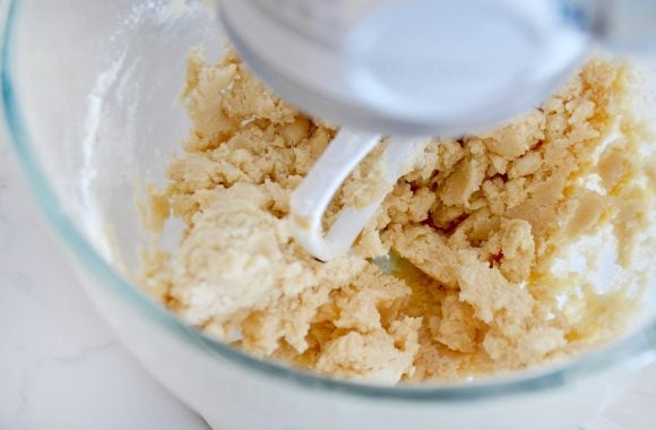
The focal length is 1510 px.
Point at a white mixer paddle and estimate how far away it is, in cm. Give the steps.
Pixel: (330, 185)
Edge pixels: (301, 244), (390, 139)
Apparent span = sqrt((390 - 301)**2 + (244 - 139)**2) = 138 px
Real span ~ 7.0 cm
Distance from the camera = focal length * real span / apparent span = 1510 * 7.0 / 138 = 76.6 cm
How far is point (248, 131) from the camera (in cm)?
87.1
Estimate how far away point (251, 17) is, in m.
0.640
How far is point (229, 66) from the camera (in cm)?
88.4
